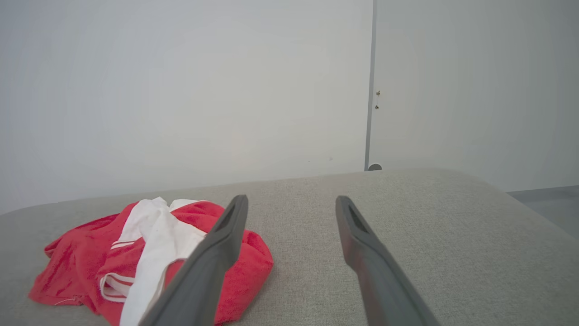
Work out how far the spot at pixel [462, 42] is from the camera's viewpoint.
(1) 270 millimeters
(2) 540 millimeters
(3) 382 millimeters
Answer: (2) 540 millimeters
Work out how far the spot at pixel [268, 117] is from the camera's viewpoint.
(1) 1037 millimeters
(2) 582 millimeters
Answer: (2) 582 millimeters
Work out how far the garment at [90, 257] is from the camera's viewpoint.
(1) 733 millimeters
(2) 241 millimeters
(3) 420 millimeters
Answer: (2) 241 millimeters
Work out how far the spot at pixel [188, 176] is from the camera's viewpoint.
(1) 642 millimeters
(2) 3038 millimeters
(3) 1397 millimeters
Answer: (1) 642 millimeters
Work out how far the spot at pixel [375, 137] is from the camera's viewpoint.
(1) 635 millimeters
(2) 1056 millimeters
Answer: (1) 635 millimeters
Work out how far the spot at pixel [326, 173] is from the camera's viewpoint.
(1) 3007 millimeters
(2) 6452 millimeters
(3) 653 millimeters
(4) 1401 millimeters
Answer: (3) 653 millimeters
